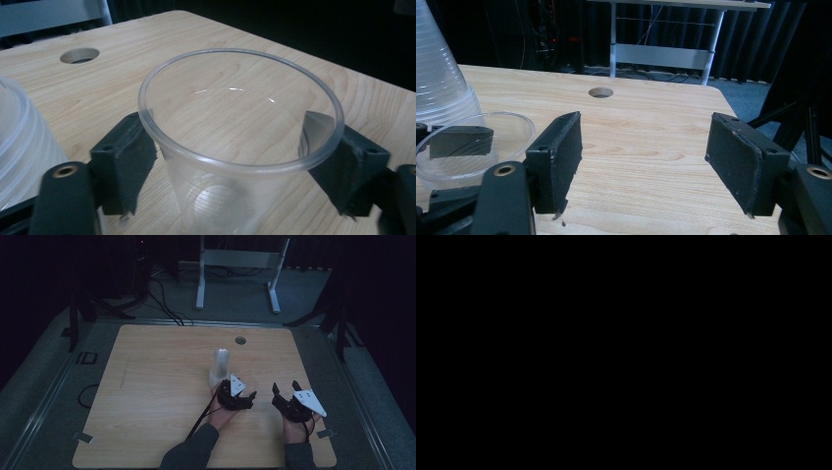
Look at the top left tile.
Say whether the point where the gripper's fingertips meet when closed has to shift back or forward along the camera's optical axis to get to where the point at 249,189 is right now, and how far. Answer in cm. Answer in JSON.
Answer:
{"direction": "back", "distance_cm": 4.3}

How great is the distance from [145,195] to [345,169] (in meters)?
0.12

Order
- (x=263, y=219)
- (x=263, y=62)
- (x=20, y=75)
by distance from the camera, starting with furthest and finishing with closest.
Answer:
(x=20, y=75) > (x=263, y=219) > (x=263, y=62)

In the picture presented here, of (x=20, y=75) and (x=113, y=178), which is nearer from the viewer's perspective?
(x=113, y=178)

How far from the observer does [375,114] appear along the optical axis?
0.22 m

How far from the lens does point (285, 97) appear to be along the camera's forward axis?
107mm

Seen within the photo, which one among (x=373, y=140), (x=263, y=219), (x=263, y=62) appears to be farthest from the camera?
(x=373, y=140)

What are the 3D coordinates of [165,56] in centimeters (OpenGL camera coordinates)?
(-6.0, 8.7, -30.0)

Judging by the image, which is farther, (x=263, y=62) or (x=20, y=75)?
(x=20, y=75)

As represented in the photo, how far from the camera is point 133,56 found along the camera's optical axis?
29.7 cm

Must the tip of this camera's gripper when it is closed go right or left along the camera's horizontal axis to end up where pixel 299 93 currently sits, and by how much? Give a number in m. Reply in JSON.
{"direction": "right", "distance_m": 0.033}

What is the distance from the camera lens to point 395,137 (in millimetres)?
195

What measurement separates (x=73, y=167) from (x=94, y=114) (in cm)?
15.5

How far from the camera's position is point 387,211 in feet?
0.20

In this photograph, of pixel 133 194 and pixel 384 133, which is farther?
pixel 384 133

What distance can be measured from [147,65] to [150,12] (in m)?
2.23

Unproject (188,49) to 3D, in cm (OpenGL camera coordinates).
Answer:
(-2.9, 10.3, -31.9)

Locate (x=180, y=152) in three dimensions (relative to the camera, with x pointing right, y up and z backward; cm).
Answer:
(-0.8, -1.0, -6.4)

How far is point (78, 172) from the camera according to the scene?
0.06 meters

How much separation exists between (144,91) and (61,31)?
215.2 centimetres

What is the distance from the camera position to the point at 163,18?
16.64 inches

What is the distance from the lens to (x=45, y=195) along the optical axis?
54 mm

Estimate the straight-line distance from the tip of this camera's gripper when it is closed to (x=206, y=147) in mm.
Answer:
66

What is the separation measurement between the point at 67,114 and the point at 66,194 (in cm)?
17.8

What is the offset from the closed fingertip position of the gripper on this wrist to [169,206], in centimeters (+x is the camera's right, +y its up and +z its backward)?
(-3.5, -5.1, -2.6)

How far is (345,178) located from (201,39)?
32.2cm

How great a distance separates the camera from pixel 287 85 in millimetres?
104
